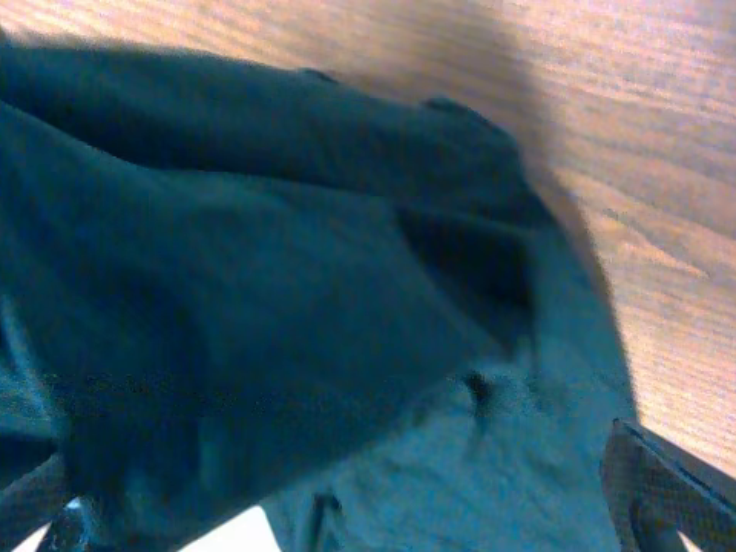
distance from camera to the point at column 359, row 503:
28 centimetres.
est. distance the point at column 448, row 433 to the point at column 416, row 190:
13 centimetres.
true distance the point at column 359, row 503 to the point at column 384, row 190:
17 centimetres.
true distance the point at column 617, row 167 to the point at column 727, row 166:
5 centimetres.
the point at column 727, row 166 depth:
25 centimetres.
